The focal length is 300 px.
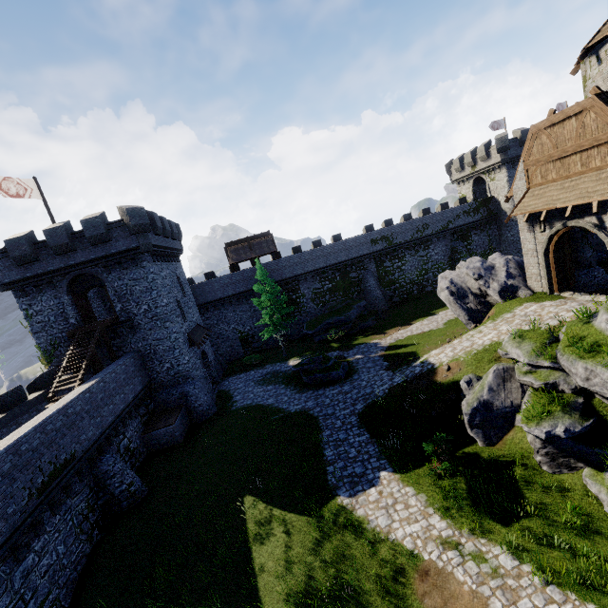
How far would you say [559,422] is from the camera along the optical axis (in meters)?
10.3

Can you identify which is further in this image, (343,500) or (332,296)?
(332,296)

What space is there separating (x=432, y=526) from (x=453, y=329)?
60.4 ft

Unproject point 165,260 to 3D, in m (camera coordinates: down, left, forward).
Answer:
(-3.83, 12.25, 26.94)

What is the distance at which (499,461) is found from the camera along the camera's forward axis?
1217 centimetres

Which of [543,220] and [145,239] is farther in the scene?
[145,239]

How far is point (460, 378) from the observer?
15766mm

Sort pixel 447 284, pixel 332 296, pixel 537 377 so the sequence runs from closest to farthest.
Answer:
1. pixel 537 377
2. pixel 447 284
3. pixel 332 296

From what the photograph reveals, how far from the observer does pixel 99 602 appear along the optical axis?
12.1 meters

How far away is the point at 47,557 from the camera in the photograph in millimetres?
12039

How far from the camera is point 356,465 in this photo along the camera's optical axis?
567 inches

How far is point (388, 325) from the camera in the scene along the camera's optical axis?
33.5 meters

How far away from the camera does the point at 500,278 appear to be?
19.4 m

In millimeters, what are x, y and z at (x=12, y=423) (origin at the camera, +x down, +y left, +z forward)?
(6336, 15475, 16156)

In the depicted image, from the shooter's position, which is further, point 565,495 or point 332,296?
point 332,296

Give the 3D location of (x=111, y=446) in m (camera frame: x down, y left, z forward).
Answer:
(8.41, 11.31, 17.88)

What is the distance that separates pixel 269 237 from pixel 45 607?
3478cm

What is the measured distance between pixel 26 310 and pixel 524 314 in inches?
1297

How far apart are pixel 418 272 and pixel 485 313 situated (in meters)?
23.2

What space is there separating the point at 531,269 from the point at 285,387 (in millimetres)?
19143

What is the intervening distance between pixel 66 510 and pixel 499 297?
2547 cm

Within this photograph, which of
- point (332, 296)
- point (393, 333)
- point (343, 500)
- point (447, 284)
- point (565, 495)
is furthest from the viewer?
point (332, 296)

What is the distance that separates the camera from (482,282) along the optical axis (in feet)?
65.2
